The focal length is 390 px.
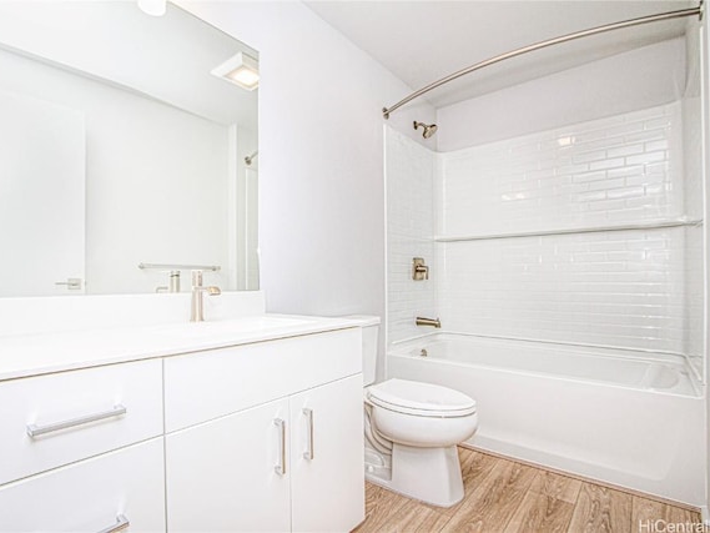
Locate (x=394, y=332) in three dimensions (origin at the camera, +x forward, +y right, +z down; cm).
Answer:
(260, 26, 44)

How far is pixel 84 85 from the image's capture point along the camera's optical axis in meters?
1.23

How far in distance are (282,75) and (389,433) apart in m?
1.73

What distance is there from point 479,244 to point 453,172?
0.62 metres

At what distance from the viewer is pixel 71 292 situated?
3.84 ft

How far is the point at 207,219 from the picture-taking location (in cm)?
157

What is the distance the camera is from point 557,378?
78.2 inches

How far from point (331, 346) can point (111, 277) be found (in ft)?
2.52

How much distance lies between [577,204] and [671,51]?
965mm

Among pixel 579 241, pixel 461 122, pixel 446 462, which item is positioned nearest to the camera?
pixel 446 462

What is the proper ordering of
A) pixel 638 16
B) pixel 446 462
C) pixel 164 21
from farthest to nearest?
pixel 638 16 > pixel 446 462 > pixel 164 21

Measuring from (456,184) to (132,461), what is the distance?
9.36 feet

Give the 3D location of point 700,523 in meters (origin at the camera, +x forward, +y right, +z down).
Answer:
(1.57, 1.35, 1.01)

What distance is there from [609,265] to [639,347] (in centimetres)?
52

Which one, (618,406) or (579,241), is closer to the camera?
(618,406)

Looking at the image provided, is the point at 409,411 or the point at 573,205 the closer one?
the point at 409,411

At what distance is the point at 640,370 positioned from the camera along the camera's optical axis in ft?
7.44

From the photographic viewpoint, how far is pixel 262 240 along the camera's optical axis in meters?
1.73

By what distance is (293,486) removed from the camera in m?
1.18

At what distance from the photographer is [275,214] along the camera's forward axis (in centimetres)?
179

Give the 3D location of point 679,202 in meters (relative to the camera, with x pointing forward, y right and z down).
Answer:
(2.33, 1.89, -0.37)

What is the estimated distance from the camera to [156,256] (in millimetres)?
1388
